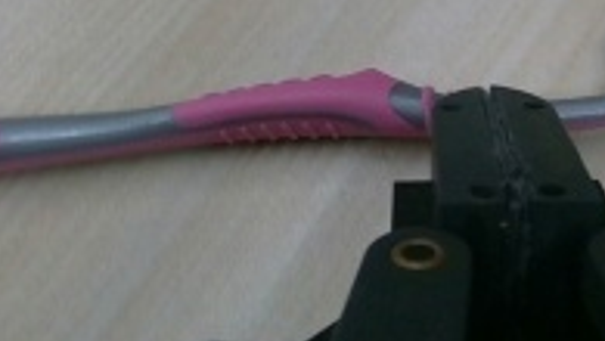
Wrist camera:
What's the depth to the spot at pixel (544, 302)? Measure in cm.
I'd say 7.5 centimetres.
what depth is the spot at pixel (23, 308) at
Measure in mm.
The depth is 126 millimetres.
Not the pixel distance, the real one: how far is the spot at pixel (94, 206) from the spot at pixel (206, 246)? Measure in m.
approx 0.022 metres
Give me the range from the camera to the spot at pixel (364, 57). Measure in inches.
Maybe 4.8 inches.
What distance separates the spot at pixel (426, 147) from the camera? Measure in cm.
Approximately 10.4 centimetres.
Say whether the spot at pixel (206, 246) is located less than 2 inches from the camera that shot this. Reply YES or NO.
NO.
